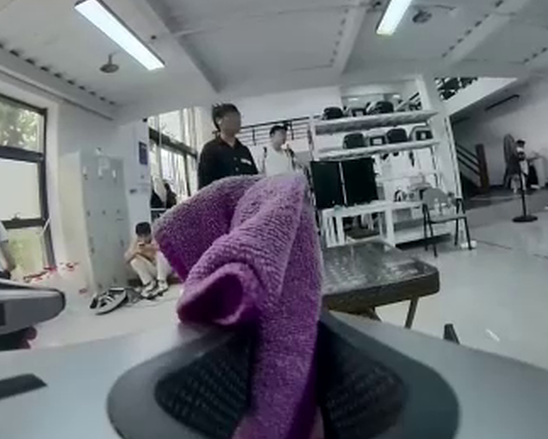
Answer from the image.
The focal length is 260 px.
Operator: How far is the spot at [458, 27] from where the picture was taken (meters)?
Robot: The depth is 2.408 meters.
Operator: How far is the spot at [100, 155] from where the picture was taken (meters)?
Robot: The depth is 3.154 meters.
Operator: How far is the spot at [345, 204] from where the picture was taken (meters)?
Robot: The depth is 2.543 meters.
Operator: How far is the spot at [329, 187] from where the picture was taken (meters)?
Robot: The depth is 2.430 meters.
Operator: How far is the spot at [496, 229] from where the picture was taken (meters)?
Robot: The depth is 3.119 meters.
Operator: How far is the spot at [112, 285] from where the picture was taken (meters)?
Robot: The depth is 3.205 meters.
